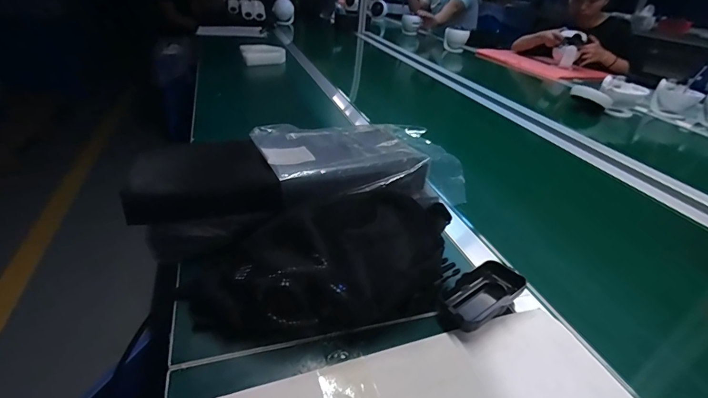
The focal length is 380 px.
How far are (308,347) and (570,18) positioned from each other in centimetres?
176.8

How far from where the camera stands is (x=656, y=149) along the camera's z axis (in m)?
1.149

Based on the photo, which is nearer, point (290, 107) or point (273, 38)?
point (290, 107)

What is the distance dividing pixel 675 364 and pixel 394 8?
241.1 centimetres

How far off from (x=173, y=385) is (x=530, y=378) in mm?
314

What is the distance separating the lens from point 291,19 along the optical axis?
1.987 metres

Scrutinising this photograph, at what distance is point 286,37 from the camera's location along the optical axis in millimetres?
1985

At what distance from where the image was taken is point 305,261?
39.4cm

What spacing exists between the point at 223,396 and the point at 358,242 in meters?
0.188

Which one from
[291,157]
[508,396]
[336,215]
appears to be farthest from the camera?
[291,157]

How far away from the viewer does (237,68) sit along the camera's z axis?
1204mm

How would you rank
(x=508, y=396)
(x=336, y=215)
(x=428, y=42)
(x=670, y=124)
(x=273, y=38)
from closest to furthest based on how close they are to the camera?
(x=508, y=396) → (x=336, y=215) → (x=670, y=124) → (x=273, y=38) → (x=428, y=42)

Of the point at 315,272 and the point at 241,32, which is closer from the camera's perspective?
the point at 315,272

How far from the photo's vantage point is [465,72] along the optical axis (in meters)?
1.882

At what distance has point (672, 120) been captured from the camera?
1.135 metres

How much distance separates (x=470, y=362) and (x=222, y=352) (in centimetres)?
23.0

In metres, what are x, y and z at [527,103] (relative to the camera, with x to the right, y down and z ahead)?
(0.836, -0.461, 1.835)

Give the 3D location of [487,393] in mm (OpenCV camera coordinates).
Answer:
(117, 171, 335)

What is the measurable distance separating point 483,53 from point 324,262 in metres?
1.714

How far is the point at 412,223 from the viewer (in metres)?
0.425

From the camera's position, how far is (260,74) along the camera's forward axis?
1.246 m

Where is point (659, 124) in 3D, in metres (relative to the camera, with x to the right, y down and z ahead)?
(0.929, -0.225, 1.157)

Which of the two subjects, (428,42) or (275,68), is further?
(428,42)
